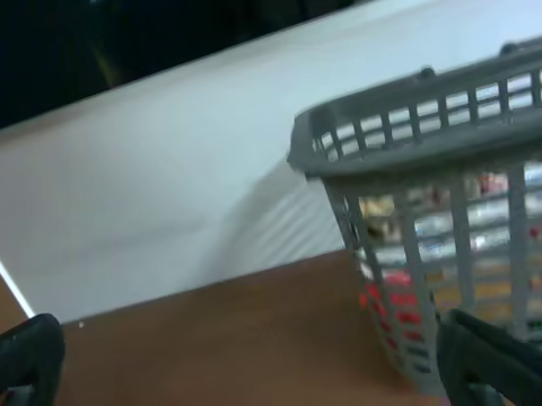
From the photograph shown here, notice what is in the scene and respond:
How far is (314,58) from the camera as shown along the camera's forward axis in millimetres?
568

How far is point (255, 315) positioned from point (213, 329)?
0.225 feet

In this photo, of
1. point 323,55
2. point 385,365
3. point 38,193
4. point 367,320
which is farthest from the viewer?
point 38,193

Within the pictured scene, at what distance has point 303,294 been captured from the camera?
58.0cm

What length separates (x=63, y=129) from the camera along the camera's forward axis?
60.1 cm

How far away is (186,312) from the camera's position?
63.1cm

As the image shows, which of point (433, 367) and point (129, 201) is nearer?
point (433, 367)

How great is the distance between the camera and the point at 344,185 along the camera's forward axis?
0.26 meters

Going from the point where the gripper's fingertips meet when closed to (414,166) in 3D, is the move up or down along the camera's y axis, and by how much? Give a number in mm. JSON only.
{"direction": "up", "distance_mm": 57}

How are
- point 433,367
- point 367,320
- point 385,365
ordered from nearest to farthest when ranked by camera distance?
point 433,367 < point 385,365 < point 367,320

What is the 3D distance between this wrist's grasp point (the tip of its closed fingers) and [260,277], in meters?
0.58

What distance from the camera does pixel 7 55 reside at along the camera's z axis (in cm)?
62.6

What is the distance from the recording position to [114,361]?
567 mm

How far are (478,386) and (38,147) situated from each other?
70.3cm

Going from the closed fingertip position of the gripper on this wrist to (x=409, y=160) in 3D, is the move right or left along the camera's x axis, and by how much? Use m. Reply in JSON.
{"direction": "right", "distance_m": 0.090}

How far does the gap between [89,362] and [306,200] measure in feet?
1.47

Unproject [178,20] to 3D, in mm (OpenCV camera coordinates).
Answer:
(-154, -305, 607)

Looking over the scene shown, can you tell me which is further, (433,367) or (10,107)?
(10,107)

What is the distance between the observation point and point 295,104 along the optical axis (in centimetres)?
59.2

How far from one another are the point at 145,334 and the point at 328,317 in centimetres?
31.4

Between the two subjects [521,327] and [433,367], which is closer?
[521,327]

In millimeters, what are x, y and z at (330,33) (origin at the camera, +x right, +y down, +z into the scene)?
(90, -258, 558)

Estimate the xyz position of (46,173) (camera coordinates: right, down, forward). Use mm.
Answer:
(-392, -52, 627)

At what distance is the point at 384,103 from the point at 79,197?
20.90 inches

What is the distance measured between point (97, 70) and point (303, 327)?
0.55 meters

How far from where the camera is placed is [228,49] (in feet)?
1.95

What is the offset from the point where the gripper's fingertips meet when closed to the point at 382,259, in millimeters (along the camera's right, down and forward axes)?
(92, 12, 200)
